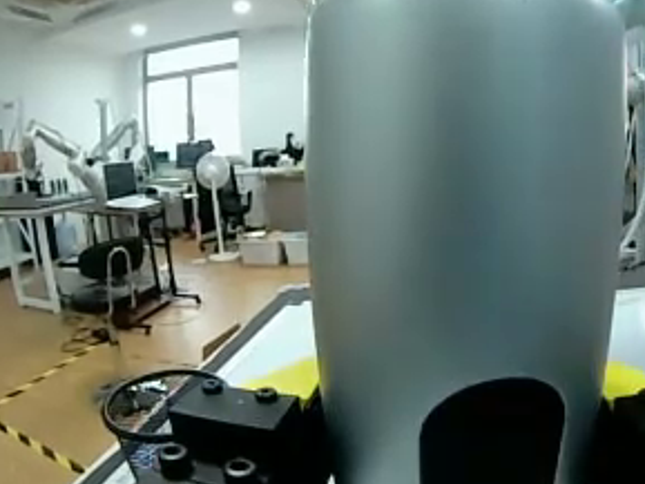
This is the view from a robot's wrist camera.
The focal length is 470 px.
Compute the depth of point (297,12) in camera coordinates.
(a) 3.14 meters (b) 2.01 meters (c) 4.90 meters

(c) 4.90 meters

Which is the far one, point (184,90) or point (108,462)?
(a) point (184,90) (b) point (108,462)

(a) point (184,90)

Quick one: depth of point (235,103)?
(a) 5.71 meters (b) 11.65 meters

(a) 5.71 meters

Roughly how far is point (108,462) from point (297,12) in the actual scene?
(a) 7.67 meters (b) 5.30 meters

(b) 5.30 meters

